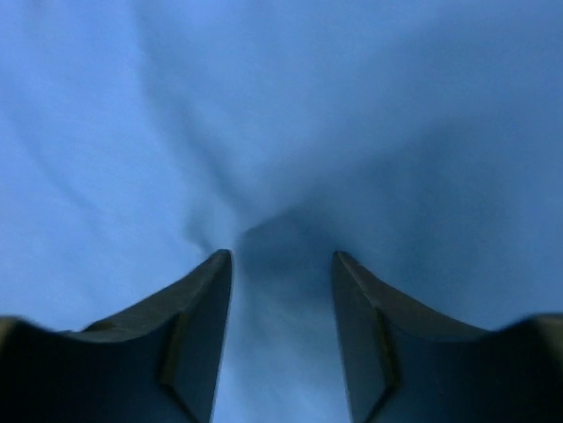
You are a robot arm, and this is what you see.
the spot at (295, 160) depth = 15 cm
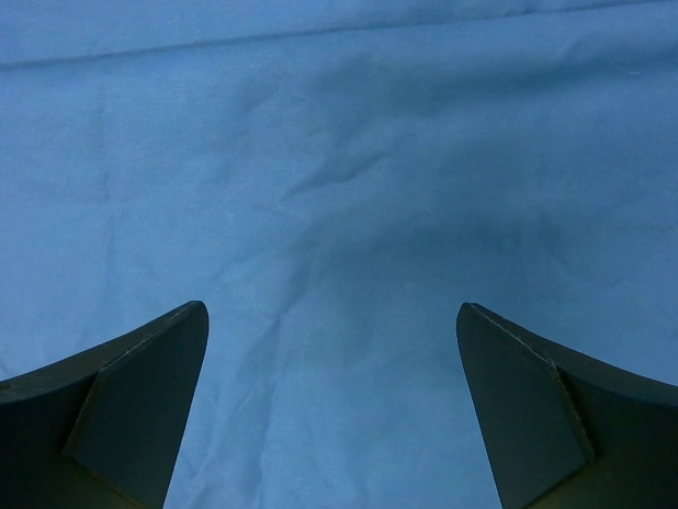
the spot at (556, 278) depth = 23 cm
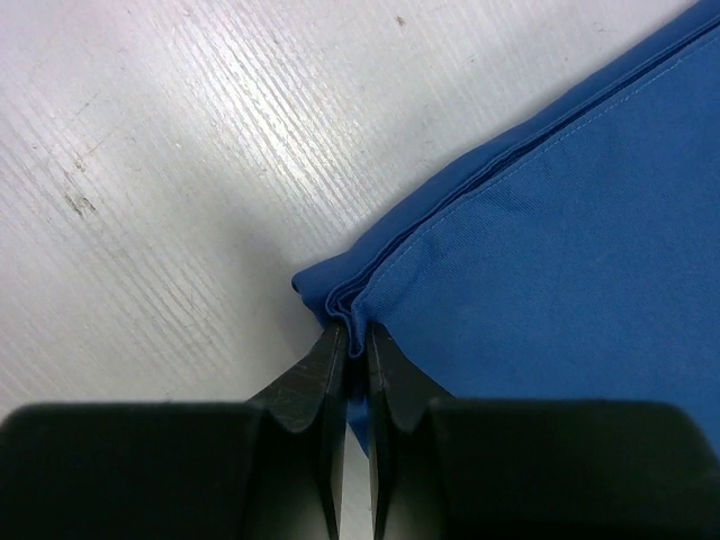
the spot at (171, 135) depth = 15 cm
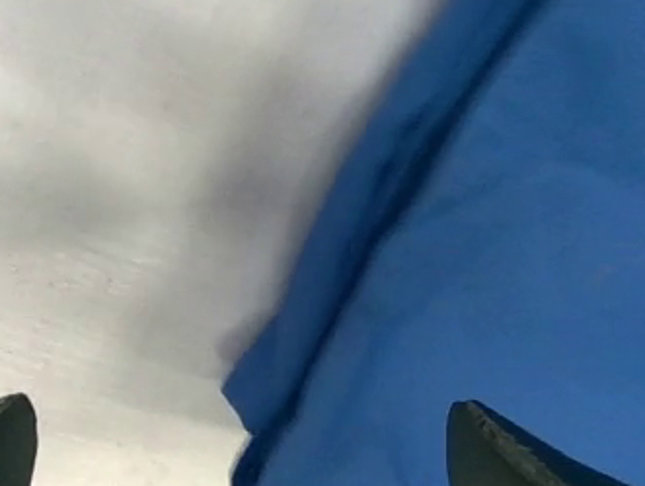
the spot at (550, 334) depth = 22 cm
